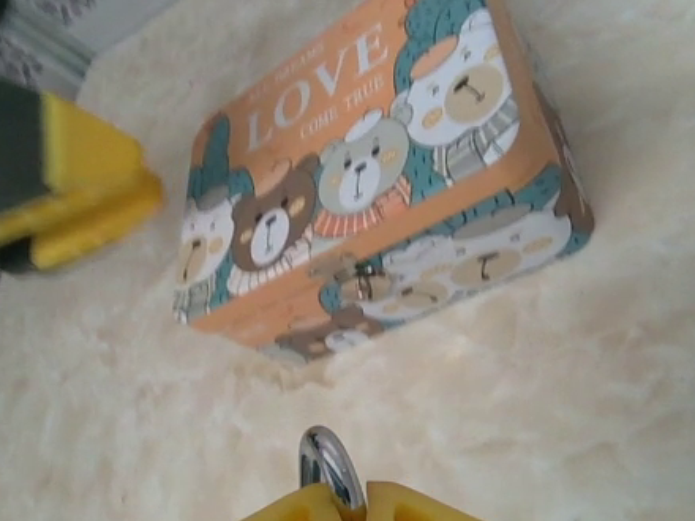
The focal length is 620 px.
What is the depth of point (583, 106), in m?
0.273
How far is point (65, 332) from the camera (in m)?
0.527
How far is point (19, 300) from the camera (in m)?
0.632
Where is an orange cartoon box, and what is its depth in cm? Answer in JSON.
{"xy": [386, 179], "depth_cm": 22.6}
